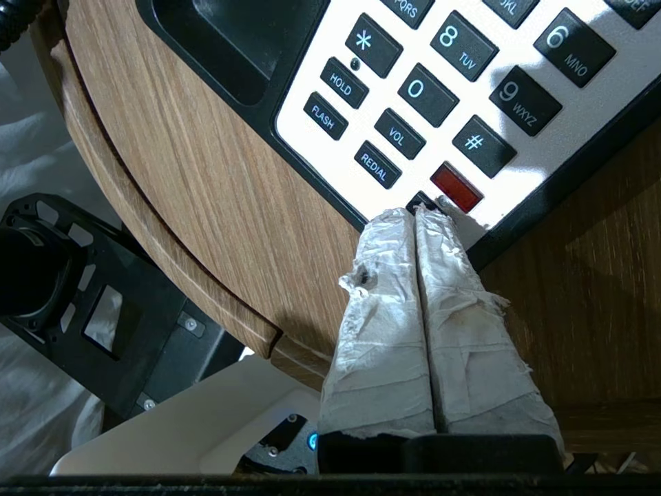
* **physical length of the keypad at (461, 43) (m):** 0.015
